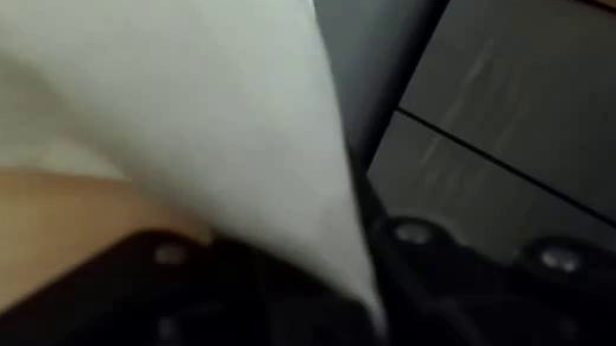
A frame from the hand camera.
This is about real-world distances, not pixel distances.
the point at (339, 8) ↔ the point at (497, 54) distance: 0.42 metres.
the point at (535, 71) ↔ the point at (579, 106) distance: 0.12 metres.
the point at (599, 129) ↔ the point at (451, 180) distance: 0.34 metres.
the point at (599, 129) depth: 1.95 metres.
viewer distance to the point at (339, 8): 1.88 metres.
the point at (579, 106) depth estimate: 1.98 metres.
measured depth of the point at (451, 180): 2.13 metres.
